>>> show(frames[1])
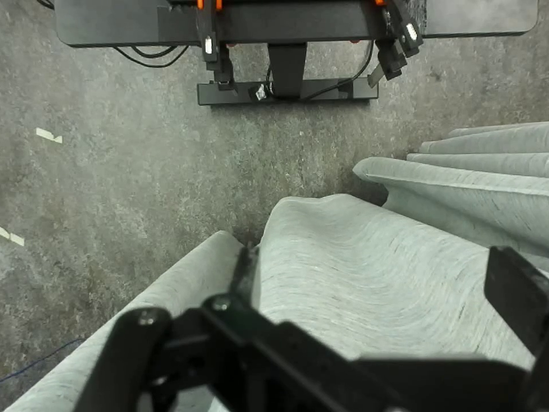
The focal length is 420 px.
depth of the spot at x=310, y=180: 1.68 m
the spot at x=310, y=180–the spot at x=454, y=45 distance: 0.76 m
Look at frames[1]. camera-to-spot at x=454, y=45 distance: 1.61 m
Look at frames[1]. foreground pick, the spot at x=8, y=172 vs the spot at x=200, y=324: the spot at x=200, y=324
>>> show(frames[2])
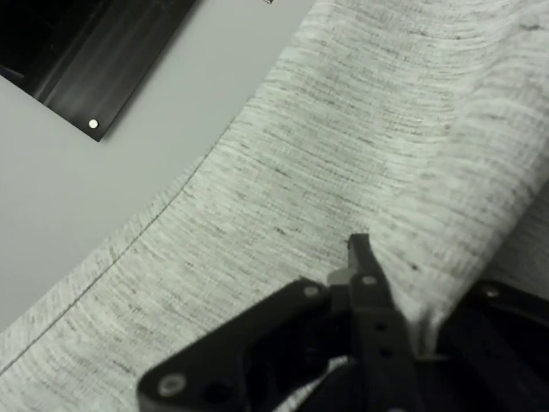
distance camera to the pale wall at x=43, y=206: 1.17 m
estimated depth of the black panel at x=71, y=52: 1.20 m
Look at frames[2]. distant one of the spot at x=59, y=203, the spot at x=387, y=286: the spot at x=59, y=203
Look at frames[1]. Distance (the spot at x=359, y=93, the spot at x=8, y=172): 1.42 m
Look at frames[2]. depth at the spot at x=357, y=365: 0.09 m
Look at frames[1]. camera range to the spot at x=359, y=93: 1.54 m
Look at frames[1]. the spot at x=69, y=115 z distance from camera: 1.70 m
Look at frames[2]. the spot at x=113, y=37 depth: 1.20 m
